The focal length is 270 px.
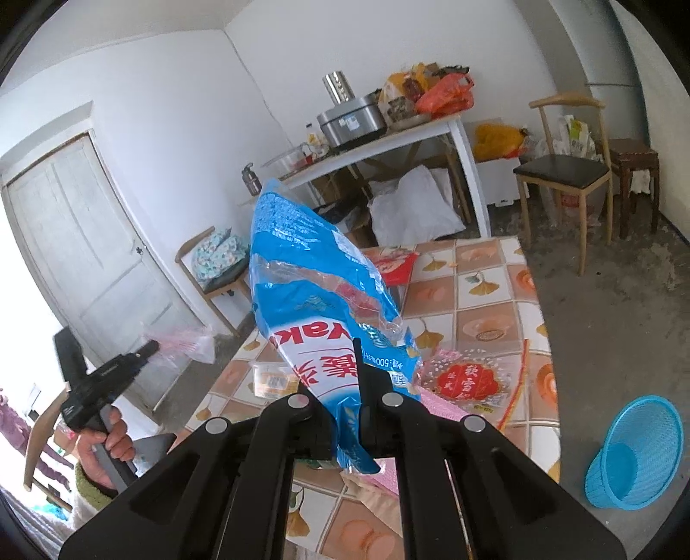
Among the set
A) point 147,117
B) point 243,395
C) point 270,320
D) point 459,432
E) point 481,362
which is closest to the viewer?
point 459,432

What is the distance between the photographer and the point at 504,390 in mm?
250

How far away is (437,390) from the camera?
0.300 metres

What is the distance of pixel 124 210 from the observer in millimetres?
1363

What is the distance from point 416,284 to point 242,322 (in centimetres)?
164.3

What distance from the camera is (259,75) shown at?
2011 mm

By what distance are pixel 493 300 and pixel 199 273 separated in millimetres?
1634

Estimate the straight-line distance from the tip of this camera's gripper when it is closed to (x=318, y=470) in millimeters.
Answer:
241

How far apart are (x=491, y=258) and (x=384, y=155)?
1.800 meters

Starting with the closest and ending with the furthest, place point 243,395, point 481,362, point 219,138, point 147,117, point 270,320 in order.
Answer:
1. point 270,320
2. point 481,362
3. point 243,395
4. point 147,117
5. point 219,138

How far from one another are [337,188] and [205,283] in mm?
1185

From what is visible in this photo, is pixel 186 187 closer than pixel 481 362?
No

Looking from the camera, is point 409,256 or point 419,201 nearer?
point 409,256

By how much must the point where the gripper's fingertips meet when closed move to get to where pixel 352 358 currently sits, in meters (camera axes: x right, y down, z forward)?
(0.003, -0.008, -0.031)

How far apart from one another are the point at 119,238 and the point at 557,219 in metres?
2.803

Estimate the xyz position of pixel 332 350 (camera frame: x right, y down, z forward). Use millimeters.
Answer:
(-4, 25, 99)

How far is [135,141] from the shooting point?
1.276 meters

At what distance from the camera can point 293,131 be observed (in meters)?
2.354

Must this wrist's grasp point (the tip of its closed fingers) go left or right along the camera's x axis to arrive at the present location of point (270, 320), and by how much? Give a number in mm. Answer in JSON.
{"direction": "left", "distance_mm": 29}

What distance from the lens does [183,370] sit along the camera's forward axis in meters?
1.706

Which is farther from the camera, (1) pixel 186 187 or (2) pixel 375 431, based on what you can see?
(1) pixel 186 187

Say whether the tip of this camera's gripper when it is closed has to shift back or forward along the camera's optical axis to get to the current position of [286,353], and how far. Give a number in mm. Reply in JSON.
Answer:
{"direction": "back", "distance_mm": 34}

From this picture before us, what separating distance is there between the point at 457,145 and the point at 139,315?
208.8cm

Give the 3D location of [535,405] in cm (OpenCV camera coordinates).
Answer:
(21.7, 13.5, 21.5)

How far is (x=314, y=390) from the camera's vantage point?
0.288 feet

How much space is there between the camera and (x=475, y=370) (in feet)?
0.967

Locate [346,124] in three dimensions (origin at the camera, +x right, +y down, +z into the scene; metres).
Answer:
(0.019, -0.663, 0.962)
